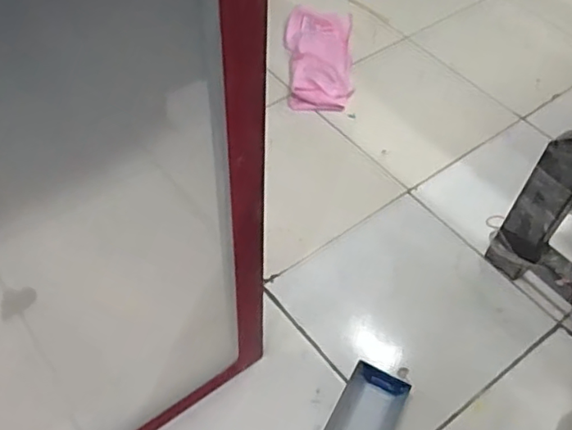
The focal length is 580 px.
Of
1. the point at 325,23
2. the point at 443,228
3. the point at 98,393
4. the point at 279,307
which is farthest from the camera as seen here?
the point at 325,23

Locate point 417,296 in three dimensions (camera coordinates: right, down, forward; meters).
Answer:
(0.191, 0.118, 0.847)

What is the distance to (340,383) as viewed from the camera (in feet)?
2.449

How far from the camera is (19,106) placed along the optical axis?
83.5 cm

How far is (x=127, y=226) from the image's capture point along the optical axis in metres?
0.926

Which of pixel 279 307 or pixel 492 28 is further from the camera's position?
pixel 492 28

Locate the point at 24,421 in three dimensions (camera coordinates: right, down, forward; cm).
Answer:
(-31.9, 25.2, 69.6)

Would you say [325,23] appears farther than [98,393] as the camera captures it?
Yes

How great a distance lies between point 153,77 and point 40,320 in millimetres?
395

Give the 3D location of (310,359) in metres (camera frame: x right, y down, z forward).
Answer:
(0.033, 0.192, 0.770)

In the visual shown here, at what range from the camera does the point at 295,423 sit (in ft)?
2.335

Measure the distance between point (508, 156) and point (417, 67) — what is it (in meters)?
0.265

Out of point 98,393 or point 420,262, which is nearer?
point 98,393

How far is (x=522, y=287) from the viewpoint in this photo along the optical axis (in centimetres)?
85.7

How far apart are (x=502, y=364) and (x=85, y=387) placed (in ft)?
1.810

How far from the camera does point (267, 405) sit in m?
0.724

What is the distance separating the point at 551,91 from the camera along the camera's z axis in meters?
1.141

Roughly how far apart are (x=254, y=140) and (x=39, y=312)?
0.507 metres

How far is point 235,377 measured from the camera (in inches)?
29.17

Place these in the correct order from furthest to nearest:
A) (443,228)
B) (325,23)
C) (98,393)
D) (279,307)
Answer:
(325,23)
(443,228)
(279,307)
(98,393)

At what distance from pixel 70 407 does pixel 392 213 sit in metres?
0.543

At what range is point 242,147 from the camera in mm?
448

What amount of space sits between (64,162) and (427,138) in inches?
23.70
